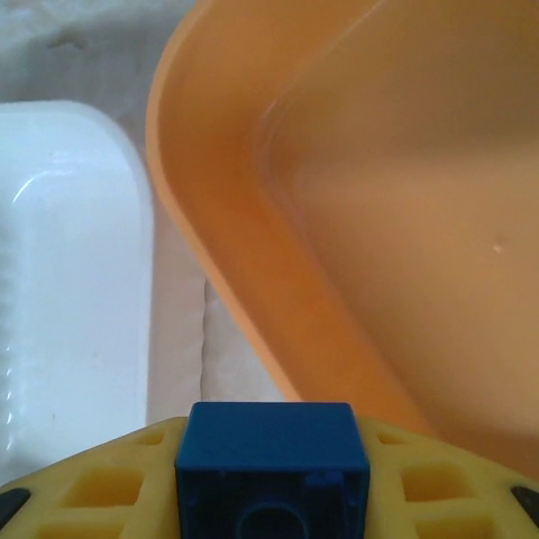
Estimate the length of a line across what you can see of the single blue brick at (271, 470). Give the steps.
Actual size ≈ 2.9 cm
Edges: (175, 470), (368, 470)
Size in the image = 368 − 175 = 193 px
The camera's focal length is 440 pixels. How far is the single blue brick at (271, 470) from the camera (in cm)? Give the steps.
Depth = focal length × actual size ÷ size in the image = 440 × 2.9 ÷ 193 = 6.6 cm
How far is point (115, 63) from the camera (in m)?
0.240
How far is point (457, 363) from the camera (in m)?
0.179
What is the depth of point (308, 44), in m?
0.174
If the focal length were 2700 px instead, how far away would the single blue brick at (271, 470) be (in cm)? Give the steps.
Depth = focal length × actual size ÷ size in the image = 2700 × 2.9 ÷ 193 = 40.6 cm
